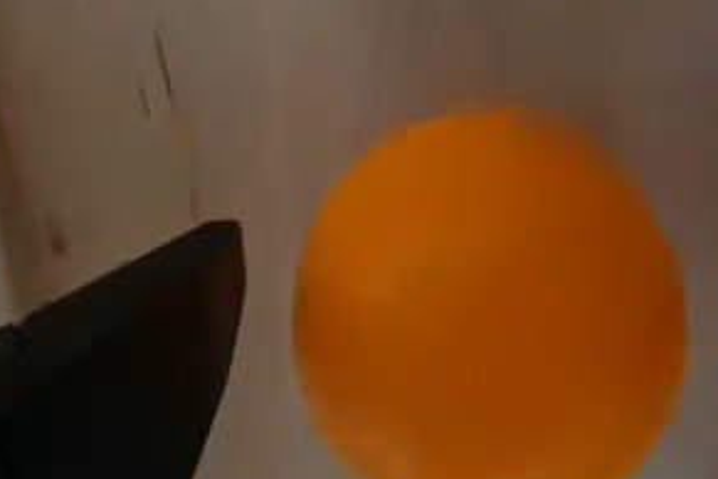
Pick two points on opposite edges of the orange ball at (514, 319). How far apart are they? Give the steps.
Real span ≈ 4.9 cm
Edge pixels: (294, 319), (684, 319)
Span in pixels = 684 - 294 = 390 px
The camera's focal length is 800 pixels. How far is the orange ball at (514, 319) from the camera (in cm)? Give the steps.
Distance from the camera = focal length · real span / span in pixels = 800 · 4.9 / 390 = 10.1 cm
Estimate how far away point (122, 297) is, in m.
0.079
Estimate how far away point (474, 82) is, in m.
0.131
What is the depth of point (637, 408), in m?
0.095
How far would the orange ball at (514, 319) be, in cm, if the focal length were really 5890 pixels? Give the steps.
Distance from the camera = focal length · real span / span in pixels = 5890 · 4.9 / 390 = 74.0 cm
